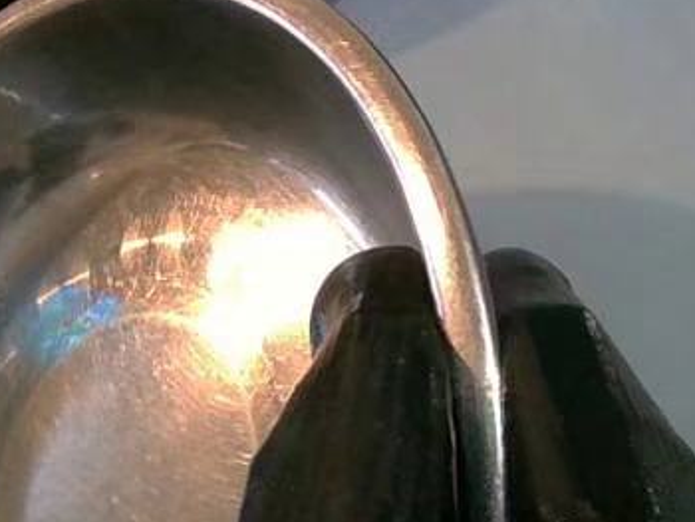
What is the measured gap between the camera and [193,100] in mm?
144

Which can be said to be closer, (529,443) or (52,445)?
(529,443)

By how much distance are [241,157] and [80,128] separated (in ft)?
0.120

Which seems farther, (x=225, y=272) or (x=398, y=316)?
(x=225, y=272)

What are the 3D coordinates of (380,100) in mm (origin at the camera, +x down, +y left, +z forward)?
(-18, -4, 87)

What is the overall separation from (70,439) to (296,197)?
6.3 centimetres

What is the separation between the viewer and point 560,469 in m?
0.061

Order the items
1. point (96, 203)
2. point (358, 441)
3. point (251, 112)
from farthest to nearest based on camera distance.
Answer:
1. point (96, 203)
2. point (251, 112)
3. point (358, 441)

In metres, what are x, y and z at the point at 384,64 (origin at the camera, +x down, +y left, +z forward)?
(-0.023, -0.004, 0.091)

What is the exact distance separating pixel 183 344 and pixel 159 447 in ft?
0.058

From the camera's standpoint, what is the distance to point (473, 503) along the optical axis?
0.068 m

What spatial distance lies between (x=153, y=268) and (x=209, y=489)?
1.71 inches

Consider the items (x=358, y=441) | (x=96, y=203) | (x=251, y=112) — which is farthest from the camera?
(x=96, y=203)

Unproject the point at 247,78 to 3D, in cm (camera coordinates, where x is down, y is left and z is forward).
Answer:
(-2.9, 1.6, 12.7)

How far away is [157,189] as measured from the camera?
6.16 inches

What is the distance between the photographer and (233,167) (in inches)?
5.77

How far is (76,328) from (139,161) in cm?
3.5

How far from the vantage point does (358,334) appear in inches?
2.86

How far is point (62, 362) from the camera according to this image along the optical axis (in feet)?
0.531

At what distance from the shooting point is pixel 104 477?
5.73 inches

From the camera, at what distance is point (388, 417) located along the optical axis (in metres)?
0.064

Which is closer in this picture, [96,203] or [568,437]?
[568,437]
